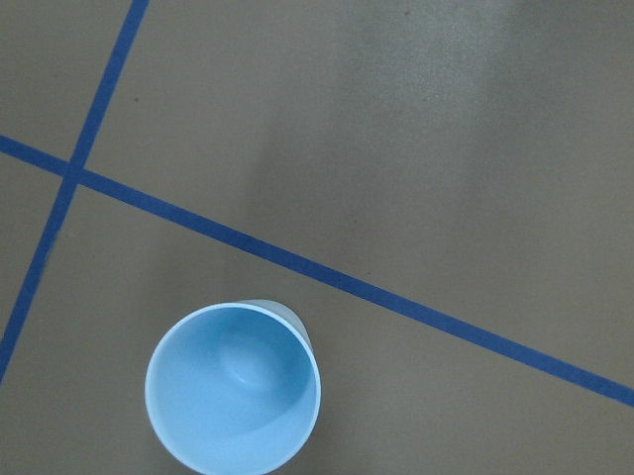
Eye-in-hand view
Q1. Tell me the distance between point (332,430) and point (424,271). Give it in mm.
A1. 113 millimeters

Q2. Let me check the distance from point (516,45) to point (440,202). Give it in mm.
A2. 103 millimeters

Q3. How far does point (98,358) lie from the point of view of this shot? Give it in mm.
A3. 286 millimeters

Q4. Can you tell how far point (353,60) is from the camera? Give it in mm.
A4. 276 millimeters

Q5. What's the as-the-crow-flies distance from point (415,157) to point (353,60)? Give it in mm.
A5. 70 millimeters

